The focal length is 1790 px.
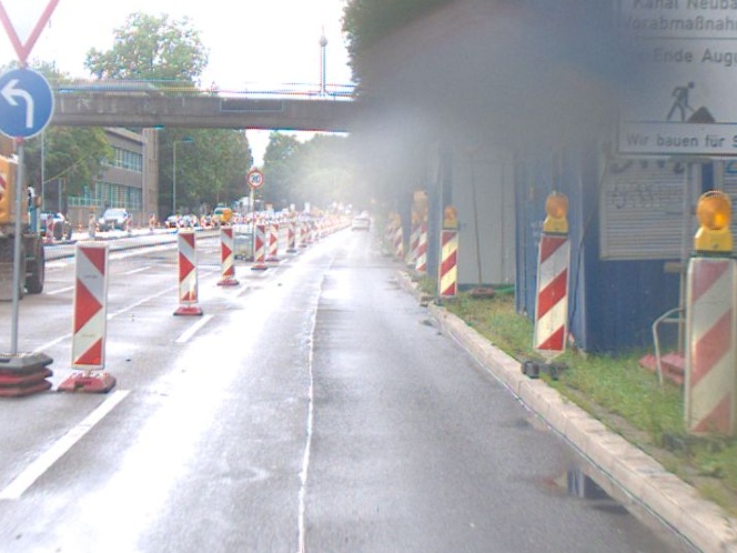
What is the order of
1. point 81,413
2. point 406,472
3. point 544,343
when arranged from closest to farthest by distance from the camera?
point 406,472, point 81,413, point 544,343

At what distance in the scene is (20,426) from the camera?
42.4ft

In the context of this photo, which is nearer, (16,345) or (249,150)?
(16,345)

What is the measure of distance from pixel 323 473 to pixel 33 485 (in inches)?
70.8

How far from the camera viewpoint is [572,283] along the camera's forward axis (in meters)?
18.6

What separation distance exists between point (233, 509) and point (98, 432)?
3400 millimetres

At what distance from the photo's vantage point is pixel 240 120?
70558mm

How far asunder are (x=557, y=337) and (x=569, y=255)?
0.72m

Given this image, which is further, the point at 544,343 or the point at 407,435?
the point at 544,343

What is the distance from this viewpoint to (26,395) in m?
15.1

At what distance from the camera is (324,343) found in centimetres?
2150

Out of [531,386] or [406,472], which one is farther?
[531,386]

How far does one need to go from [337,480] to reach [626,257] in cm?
723

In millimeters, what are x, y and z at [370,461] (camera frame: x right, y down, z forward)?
(8, 1120, 11464)

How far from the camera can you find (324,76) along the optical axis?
70817mm

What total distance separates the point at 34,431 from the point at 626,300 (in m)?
6.72

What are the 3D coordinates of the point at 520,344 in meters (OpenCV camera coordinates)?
(1.66, 0.71, 19.75)

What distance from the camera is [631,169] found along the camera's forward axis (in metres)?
17.3

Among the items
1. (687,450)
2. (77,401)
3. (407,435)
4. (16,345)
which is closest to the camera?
(687,450)

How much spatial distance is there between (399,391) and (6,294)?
51.1 ft

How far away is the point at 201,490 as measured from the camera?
10.3 metres

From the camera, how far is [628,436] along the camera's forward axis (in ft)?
38.6

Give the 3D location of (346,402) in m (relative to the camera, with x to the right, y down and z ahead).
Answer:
(-0.18, 1.01, 15.12)
